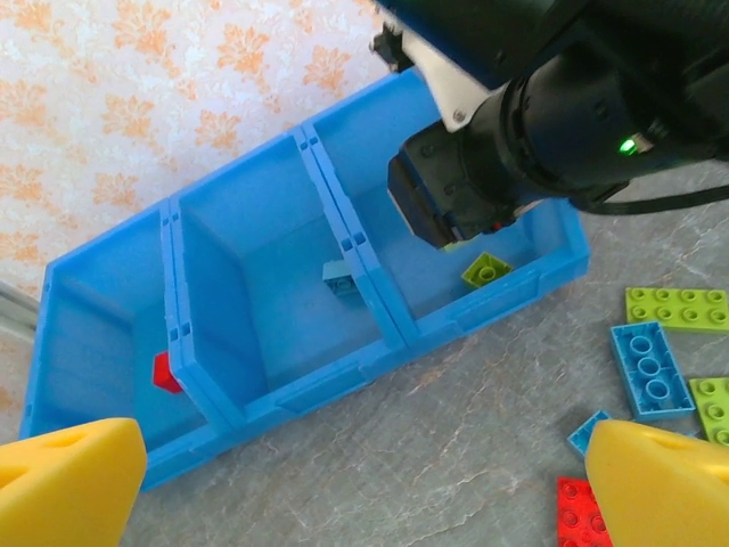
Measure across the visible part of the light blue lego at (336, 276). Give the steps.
True size ≈ 3.7 cm
Edge pixels: (330, 261), (344, 294)
Size in pixels = √((344 - 330)² + (294 - 261)²) = 36 px
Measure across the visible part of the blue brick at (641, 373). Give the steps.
True size ≈ 3.7 cm
Edge pixels: (623, 380), (675, 363)
Size in pixels = √((675 - 623)² + (380 - 363)²) = 55 px
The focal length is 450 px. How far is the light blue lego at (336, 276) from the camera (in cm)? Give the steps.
Distance from the camera = focal length × true size / size in pixels = 450 × 3.7 / 36 = 46.2 cm
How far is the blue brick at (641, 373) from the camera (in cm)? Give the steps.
Distance from the camera = focal length × true size / size in pixels = 450 × 3.7 / 55 = 30.3 cm
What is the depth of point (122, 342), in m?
0.500
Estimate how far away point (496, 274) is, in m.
0.384
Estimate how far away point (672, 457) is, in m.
0.072
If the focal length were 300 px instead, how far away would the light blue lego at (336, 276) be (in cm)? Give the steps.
Distance from the camera = focal length × true size / size in pixels = 300 × 3.7 / 36 = 30.8 cm
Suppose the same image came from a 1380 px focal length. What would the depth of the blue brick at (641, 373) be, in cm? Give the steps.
Distance from the camera = focal length × true size / size in pixels = 1380 × 3.7 / 55 = 92.8 cm
